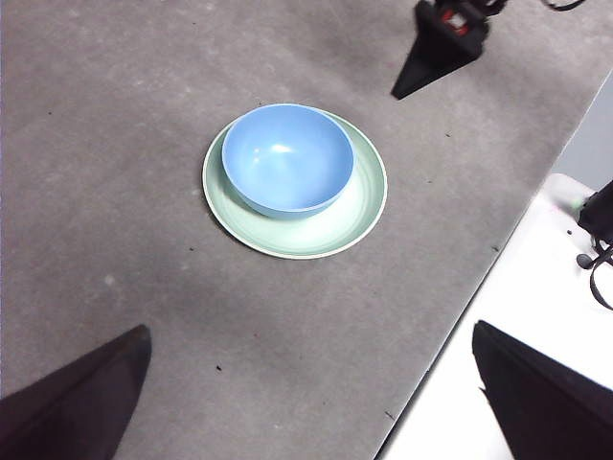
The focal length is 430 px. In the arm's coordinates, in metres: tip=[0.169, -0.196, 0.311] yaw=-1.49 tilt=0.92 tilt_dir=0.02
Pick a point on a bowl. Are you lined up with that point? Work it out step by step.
Bowl: at (288, 158)
Where the gripper would land if lowered vertically: (290, 447)
Error right in the picture ≈ -0.010 m
Error up in the picture ≈ 0.296 m
Picture right, in the arm's axes = (cos(yaw), sin(yaw)) = (cos(-1.49), sin(-1.49)) = (0.081, -0.997)
Picture up, in the arm's axes = (-sin(yaw), cos(yaw)) = (0.997, 0.081)
Move = error right · picture right + error up · picture up = -0.010 · (0.081, -0.997) + 0.296 · (0.997, 0.081) = (0.294, 0.034) m
Goal = tip + move = (0.169, -0.196) + (0.294, 0.034) = (0.463, -0.162) m
Length of the move = √(0.294² + 0.034²) = 0.296 m
Lined up (within 0.02 m)? 0.296 ≥ 0.02, so no
